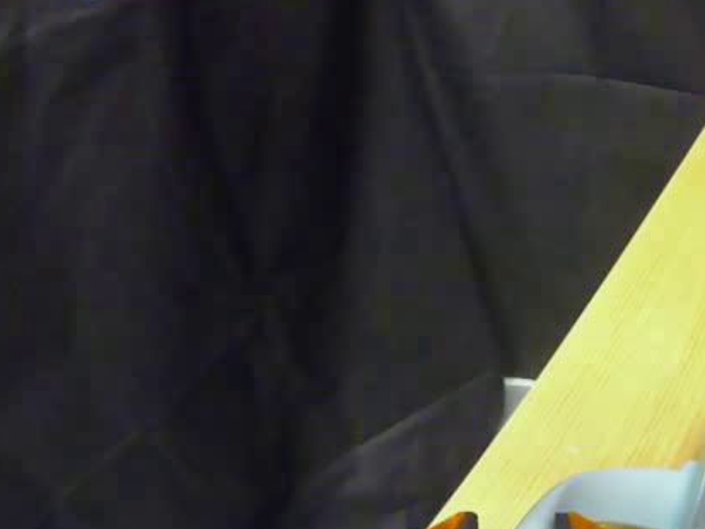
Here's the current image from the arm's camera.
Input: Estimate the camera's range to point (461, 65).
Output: 0.578 metres
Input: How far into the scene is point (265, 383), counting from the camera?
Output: 0.623 metres
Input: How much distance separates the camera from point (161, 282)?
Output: 0.508 metres
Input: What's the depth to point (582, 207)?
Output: 0.615 metres
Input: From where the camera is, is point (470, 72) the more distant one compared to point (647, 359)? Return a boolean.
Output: true
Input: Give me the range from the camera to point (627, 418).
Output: 0.228 metres
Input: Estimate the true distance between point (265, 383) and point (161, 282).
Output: 0.196 metres
